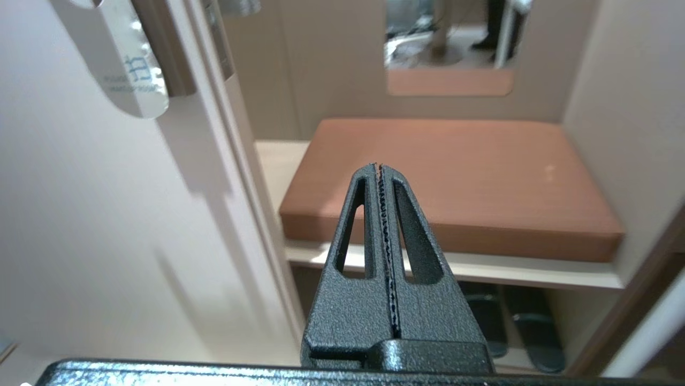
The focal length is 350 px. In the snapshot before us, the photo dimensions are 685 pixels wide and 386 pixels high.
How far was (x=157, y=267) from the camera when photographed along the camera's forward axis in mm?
696

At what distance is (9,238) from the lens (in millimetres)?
716

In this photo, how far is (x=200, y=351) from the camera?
90.7cm

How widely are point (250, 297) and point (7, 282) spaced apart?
64.4 centimetres

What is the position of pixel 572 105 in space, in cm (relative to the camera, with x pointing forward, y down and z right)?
(88.8, -22.4, 58.9)

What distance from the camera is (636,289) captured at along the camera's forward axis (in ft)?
2.07

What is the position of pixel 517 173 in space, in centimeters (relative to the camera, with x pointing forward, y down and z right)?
(78.5, -4.3, 39.3)

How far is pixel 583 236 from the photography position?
65.0 centimetres

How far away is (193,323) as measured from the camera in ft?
2.68

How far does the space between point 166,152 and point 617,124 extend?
83.6 centimetres

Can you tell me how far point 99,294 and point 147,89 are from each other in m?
0.66

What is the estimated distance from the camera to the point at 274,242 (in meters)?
0.62

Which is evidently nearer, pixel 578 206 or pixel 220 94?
pixel 220 94

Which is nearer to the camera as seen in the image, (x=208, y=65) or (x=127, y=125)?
(x=208, y=65)

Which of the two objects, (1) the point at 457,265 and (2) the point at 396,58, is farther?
(2) the point at 396,58

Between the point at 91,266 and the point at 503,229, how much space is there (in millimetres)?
863

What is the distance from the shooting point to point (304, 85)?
40.54 inches
